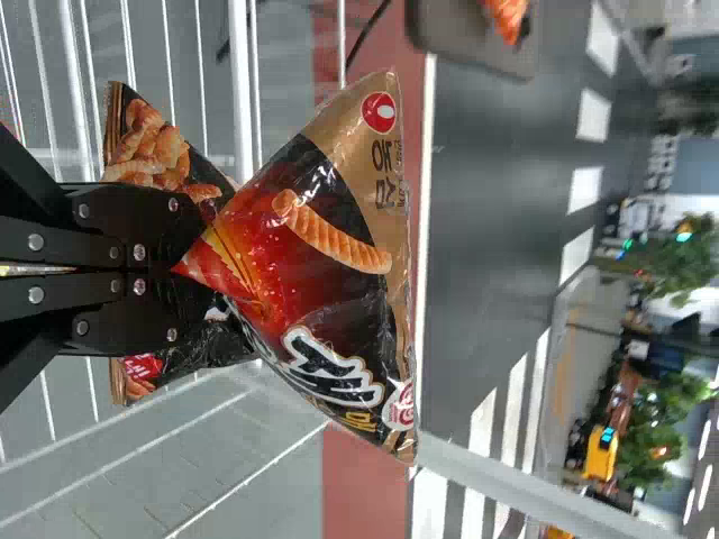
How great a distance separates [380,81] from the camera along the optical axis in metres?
0.154

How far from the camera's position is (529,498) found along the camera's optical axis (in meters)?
0.249

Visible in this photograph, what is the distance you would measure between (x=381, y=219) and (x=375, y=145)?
1.02 inches

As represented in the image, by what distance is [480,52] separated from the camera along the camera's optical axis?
1.033 metres

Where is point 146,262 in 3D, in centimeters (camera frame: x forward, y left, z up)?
(14.6, 7.2, 0.2)

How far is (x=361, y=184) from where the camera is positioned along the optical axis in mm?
155

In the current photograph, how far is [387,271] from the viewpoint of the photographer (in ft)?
0.539

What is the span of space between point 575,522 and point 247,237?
8.92 inches

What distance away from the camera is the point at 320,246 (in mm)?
163

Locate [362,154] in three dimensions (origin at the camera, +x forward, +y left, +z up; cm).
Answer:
(15.6, 0.1, 4.0)

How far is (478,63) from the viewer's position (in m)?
1.046

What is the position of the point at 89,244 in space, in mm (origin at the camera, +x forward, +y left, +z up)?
(133, 84, 7)

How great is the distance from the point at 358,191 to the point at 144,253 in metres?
0.074

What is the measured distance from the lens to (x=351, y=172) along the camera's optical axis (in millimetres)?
157

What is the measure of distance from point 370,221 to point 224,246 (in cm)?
5.2

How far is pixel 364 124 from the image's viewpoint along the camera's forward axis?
155 millimetres
